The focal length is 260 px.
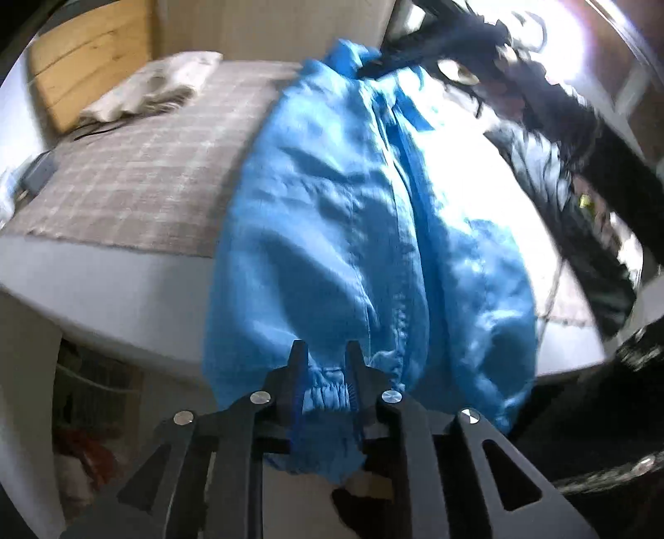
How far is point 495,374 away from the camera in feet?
0.505

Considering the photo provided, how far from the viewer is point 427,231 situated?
21.5cm

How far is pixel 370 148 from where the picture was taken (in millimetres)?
205

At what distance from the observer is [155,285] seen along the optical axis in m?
0.184

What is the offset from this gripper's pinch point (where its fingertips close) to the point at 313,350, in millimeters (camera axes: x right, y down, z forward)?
(-8, 5, 5)

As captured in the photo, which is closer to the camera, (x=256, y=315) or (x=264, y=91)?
(x=256, y=315)

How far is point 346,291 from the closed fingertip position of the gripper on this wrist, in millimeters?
31

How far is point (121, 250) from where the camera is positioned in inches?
7.45

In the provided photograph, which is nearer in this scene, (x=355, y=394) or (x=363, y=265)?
(x=355, y=394)

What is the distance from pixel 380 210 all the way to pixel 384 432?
0.149 metres

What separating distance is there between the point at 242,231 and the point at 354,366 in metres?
0.105

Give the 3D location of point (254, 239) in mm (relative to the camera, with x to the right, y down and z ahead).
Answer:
(-45, -23, 149)

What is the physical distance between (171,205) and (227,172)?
74 millimetres

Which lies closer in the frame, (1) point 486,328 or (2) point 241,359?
(2) point 241,359

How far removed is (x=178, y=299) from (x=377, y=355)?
0.523 feet

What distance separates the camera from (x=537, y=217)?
36.6 cm

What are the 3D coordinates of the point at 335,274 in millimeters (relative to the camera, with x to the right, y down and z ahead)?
(3, -2, 145)

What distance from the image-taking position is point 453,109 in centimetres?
53.0

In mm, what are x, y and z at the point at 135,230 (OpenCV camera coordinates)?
(-196, -49, 201)

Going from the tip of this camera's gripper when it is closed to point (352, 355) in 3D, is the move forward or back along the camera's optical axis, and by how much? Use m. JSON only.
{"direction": "back", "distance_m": 0.028}

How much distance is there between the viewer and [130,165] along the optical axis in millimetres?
238

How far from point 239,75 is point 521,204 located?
0.646 m

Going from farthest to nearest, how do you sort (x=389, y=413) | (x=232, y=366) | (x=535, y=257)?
(x=535, y=257) > (x=232, y=366) > (x=389, y=413)

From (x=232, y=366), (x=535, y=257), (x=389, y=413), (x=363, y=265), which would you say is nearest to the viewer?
(x=389, y=413)

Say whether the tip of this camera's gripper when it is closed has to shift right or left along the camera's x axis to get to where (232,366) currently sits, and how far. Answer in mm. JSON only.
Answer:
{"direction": "left", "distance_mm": 51}

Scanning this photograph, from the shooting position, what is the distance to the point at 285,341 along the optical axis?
0.128 m
